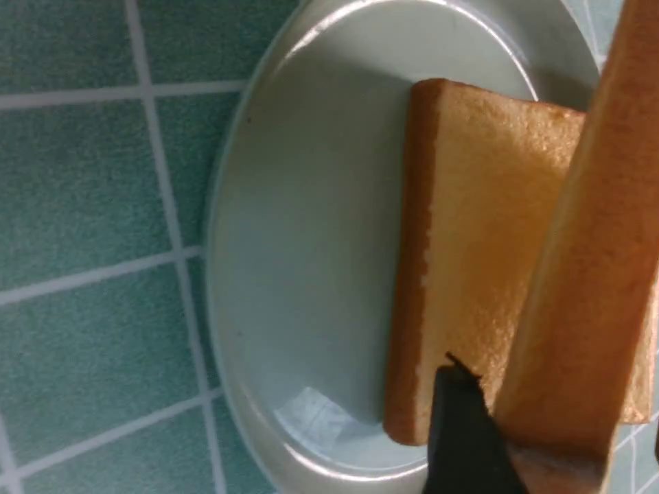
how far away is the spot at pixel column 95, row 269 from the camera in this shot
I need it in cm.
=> 13 cm.
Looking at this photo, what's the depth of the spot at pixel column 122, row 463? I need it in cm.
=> 14 cm.
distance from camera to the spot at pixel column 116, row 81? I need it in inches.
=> 5 in.
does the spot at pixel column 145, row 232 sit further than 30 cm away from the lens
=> No.
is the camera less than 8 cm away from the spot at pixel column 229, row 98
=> No.
